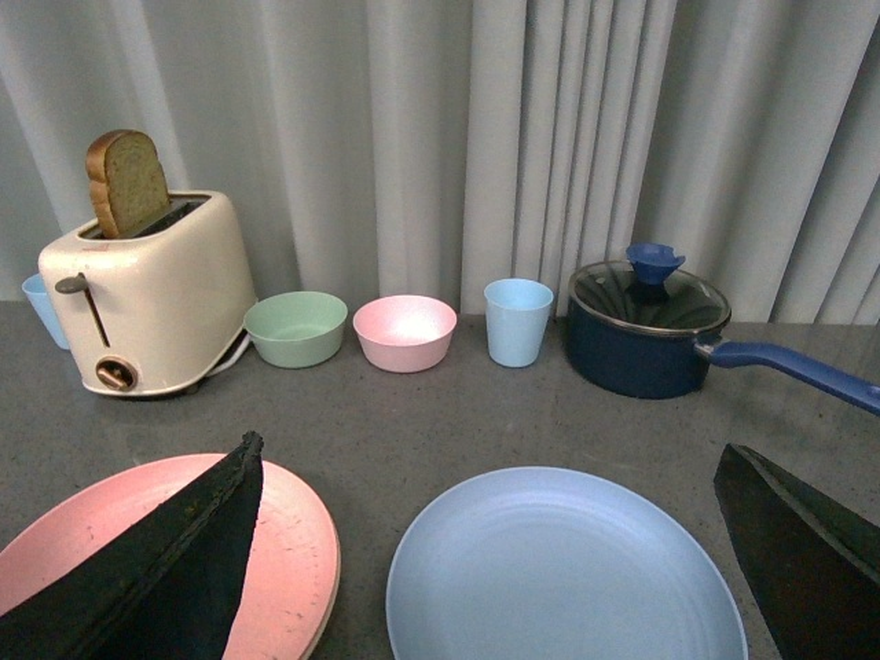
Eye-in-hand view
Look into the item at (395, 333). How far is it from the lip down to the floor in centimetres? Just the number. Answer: 4
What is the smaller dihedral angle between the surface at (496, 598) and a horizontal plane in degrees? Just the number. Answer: 1
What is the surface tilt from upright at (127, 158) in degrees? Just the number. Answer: 3
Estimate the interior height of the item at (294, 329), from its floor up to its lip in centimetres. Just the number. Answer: 4
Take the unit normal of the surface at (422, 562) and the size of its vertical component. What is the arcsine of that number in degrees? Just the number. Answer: 50
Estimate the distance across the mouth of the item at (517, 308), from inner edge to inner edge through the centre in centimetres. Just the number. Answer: 7
